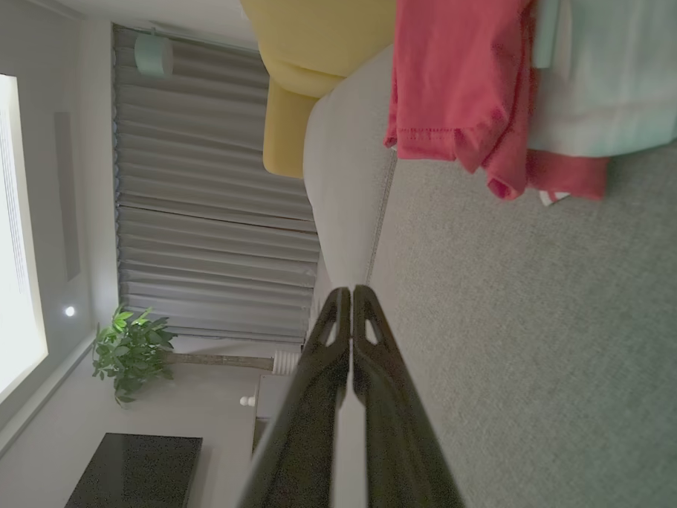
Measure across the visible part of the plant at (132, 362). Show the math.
Actual size: about 74.8 cm
Edge pixels: (130, 401), (135, 317)
Apparent size = sqrt((135 - 130)^2 + (401 - 317)^2) = 84 px
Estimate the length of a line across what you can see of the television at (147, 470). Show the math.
Actual size: about 72.4 cm
Edge pixels: (85, 470), (194, 470)
Apparent size = 194 - 85 = 109 px
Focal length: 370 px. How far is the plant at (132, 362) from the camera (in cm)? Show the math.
Distance = focal length * actual size / apparent size = 370 * 74.8 / 84 = 329.5 cm
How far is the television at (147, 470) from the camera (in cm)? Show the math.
Distance = focal length * actual size / apparent size = 370 * 72.4 / 109 = 245.8 cm
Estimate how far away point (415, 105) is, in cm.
18.4
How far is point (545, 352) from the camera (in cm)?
14.8
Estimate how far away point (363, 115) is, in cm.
68.0
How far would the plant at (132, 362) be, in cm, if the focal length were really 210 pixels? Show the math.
Distance = focal length * actual size / apparent size = 210 * 74.8 / 84 = 187.0 cm
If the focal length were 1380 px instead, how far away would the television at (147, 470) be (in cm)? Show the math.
Distance = focal length * actual size / apparent size = 1380 * 72.4 / 109 = 916.6 cm
